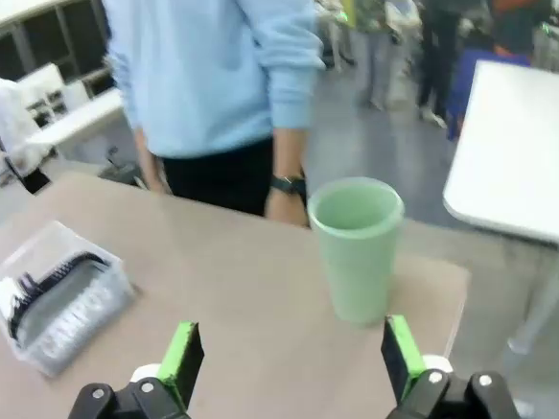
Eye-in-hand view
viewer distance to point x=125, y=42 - 60.1 centimeters
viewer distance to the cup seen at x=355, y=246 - 29.5 centimeters
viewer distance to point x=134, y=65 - 62.7 centimeters
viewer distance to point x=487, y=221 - 47.6 centimeters
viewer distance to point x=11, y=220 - 85.2 centimeters
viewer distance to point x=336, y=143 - 267.5 centimeters
